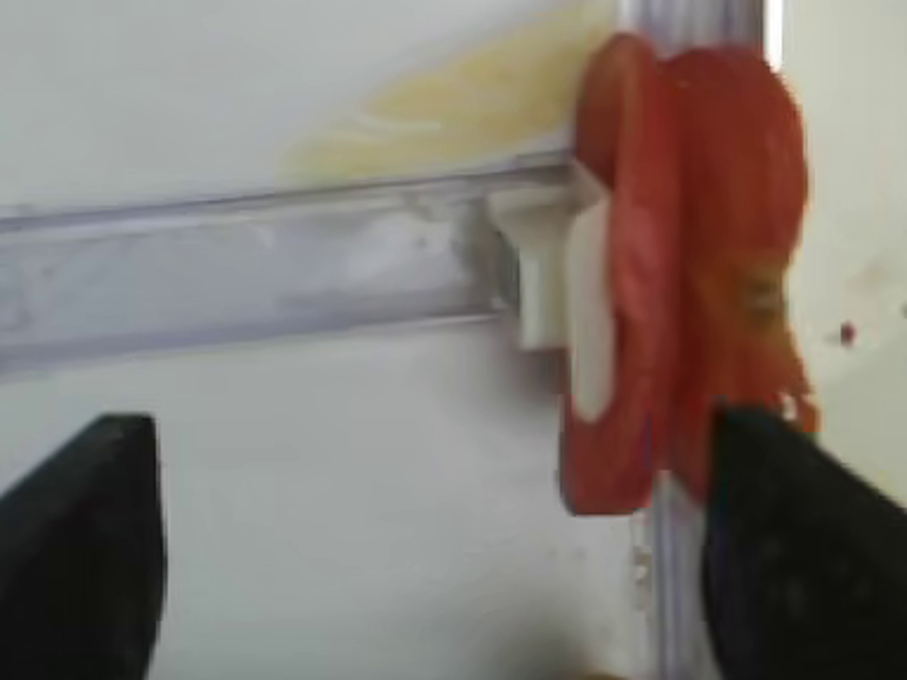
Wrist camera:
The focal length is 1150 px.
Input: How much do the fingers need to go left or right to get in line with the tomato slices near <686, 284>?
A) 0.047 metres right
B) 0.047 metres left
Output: A
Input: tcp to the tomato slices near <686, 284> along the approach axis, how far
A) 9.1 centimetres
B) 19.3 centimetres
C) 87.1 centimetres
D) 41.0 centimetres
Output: A
